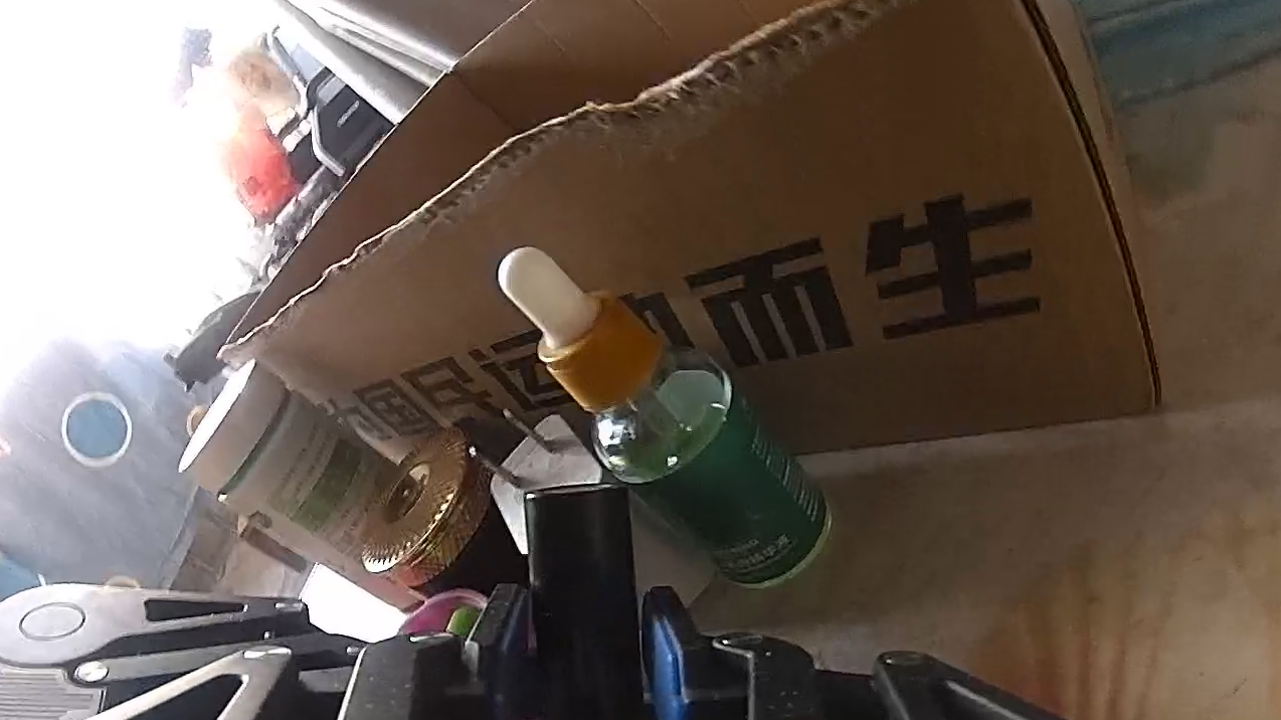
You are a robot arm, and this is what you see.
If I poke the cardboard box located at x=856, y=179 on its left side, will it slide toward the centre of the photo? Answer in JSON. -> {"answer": "no"}
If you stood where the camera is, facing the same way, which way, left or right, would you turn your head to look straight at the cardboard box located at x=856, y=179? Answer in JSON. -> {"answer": "right"}
